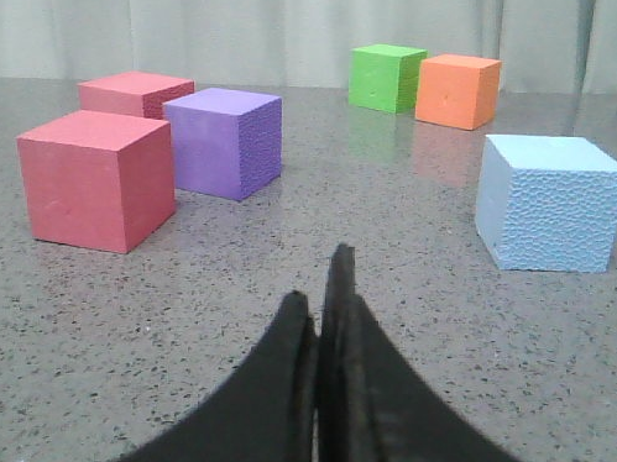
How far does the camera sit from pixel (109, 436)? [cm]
22.3 centimeters

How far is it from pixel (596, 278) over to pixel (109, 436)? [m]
0.254 meters

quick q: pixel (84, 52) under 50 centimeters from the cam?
No

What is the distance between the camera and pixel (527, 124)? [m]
0.610 meters

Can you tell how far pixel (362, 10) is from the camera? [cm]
71.6 centimeters

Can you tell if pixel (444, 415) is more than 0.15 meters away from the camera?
No

